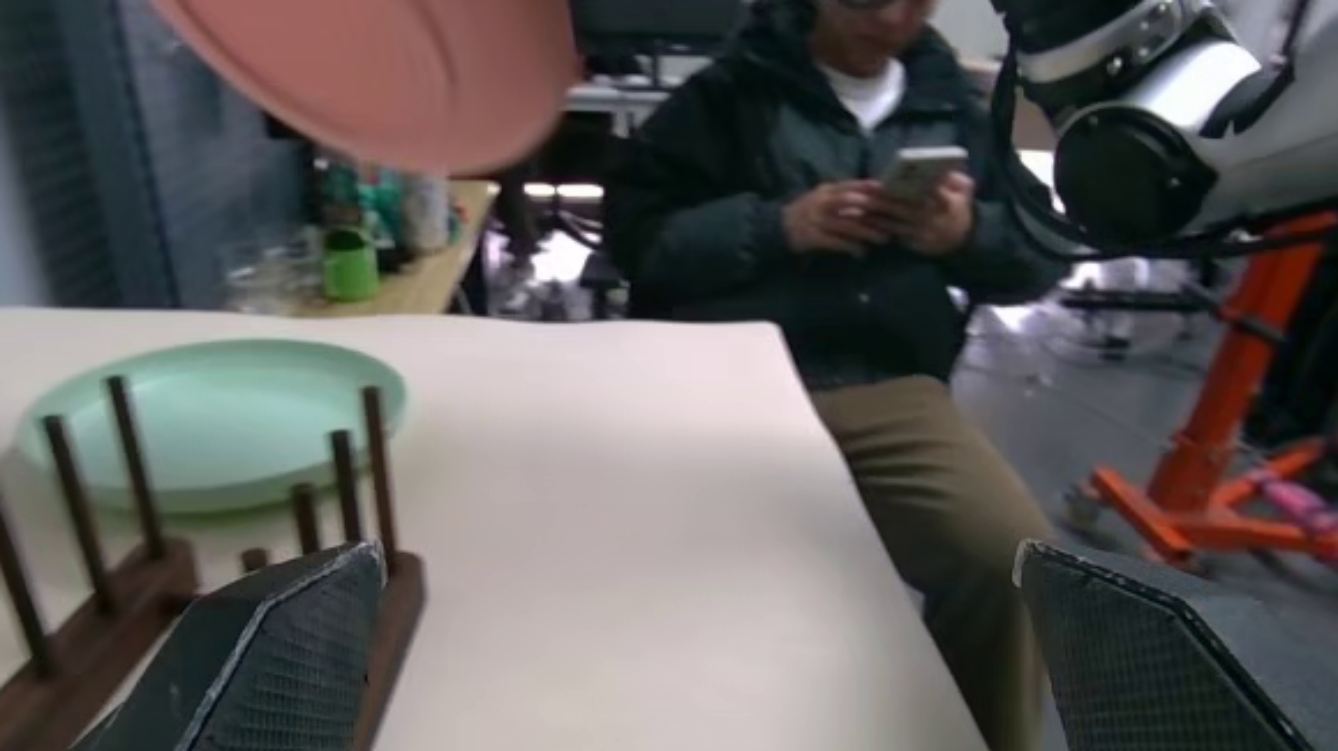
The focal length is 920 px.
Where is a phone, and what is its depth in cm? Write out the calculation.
Pixel: (918, 172)
Opposite edges: (890, 195), (950, 146)
Size in pixels = sqrt((950 - 890)^2 + (195 - 146)^2) = 77 px
Actual size ≈ 8.0 cm
Distance from the camera = focal length * actual size / size in pixels = 920 * 8.0 / 77 = 95.6 cm
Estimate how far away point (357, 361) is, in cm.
57.9
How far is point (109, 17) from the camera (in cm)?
88.7
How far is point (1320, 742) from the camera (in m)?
0.062
